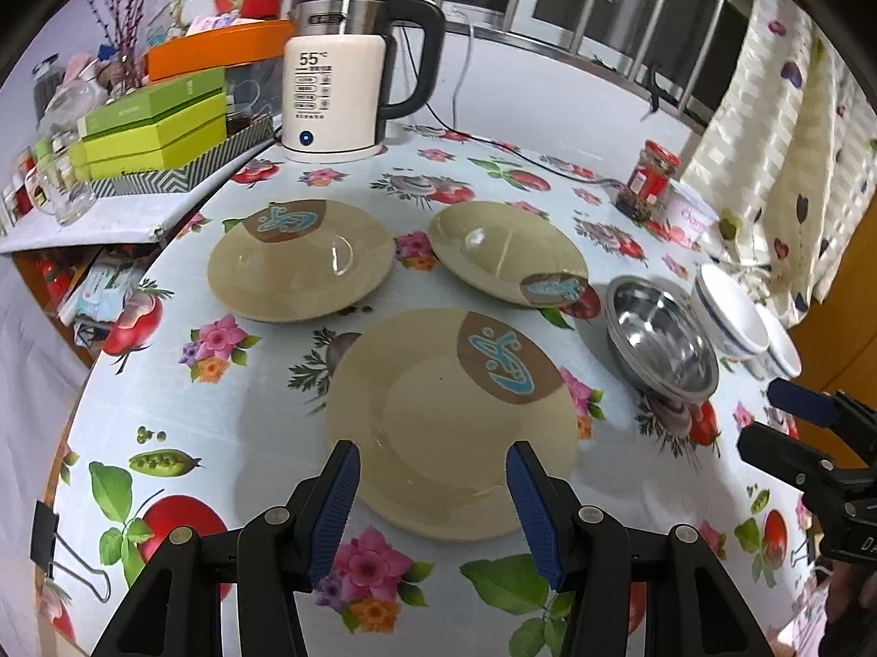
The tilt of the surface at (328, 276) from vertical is 85 degrees.
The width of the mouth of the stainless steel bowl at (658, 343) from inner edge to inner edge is 4.5 in.
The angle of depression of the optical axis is 49 degrees.
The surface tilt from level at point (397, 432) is 2 degrees.
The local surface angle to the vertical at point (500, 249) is 84 degrees.
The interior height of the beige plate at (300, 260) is 0.5 in.
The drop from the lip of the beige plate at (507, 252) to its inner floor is 0.6 in.
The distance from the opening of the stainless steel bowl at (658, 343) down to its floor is 1.5 in.
